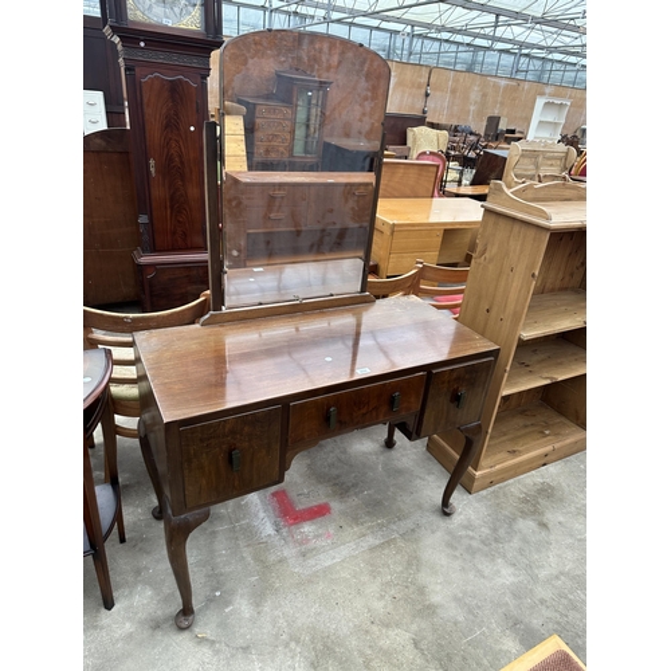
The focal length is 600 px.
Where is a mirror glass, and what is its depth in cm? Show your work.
Pixel: (298, 165)
Opposite edges: (290, 299), (306, 34)
Size in the image = sqrt((306 - 290)^2 + (299 - 34)^2) = 265 px
Physical size ≈ 68.2 cm
Depth = focal length * physical size / size in the image = 600 * 68.2 / 265 = 154.4 cm
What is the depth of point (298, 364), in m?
1.40
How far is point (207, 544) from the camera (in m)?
1.70
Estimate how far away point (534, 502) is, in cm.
199.4
